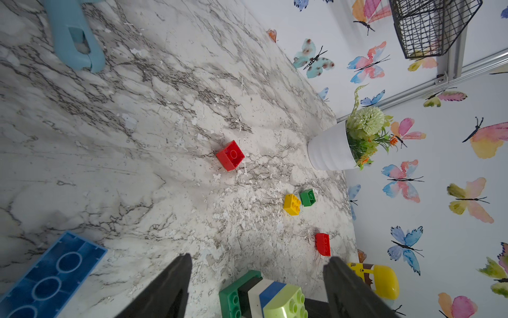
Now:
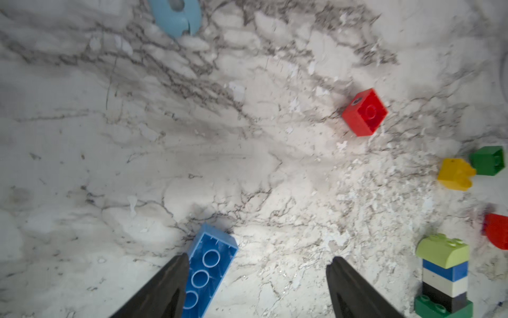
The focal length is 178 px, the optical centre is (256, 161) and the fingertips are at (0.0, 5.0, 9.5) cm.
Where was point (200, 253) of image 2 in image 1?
[53, 258]
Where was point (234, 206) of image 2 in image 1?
[109, 217]
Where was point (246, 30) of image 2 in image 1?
[144, 84]
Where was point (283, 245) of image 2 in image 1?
[160, 259]
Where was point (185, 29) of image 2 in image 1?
[87, 67]
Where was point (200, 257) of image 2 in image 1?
[53, 262]
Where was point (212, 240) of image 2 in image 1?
[75, 241]
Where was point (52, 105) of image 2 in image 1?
out of view
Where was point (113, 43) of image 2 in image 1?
out of view
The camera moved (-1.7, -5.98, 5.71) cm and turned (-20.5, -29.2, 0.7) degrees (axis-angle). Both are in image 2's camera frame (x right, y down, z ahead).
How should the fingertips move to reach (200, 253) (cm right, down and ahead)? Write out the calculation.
Match in image 1: (53, 258)
Lens distortion: small
Corrected for the turn = (53, 258) rotated by (20.5, 29.2, -0.7) degrees = (202, 171)
Shift in y = 171 - 253 = -82 px
Pixels from centre = 171 - 161 = 10 px
Depth = (focal length * move down - pixels from centre * move ahead) / shift = (178 * (-5.98) - 10 * 5.71) / (-82) = (-1064.44 - 57.1) / (-82) = -1121.54 / (-82) = 13.7 cm
Right of the camera ≈ -4.3 cm
Down from the camera ≈ 6.6 cm
From the fingertips = (right, down, depth) - fingertips = (-4.3, 6.6, 13.7) - (0.0, 5.0, 9.5) = (-4.3, 1.6, 4.2) cm
Would the fingertips close on that exact spot? no
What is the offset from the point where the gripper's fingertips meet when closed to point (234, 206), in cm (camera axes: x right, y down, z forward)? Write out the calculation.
Match in image 1: (109, 217)
Lens distortion: small
Corrected for the turn = (109, 217) rotated by (20.5, 29.2, -0.7) degrees = (227, 147)
Shift in y = 147 - 206 = -59 px
Pixels from centre = 147 - 161 = -14 px
Depth = (focal length * move down - pixels from centre * move ahead) / shift = (178 * (-5.98) - (-14) * 5.71) / (-59) = (-1064.44 - (-79.94)) / (-59) = -984.5 / (-59) = 16.7 cm
Right of the camera ≈ -2.0 cm
Down from the camera ≈ 3.8 cm
From the fingertips = (right, down, depth) - fingertips = (-2.0, 3.8, 16.7) - (0.0, 5.0, 9.5) = (-2.0, -1.2, 7.2) cm
Would the fingertips close on that exact spot? no
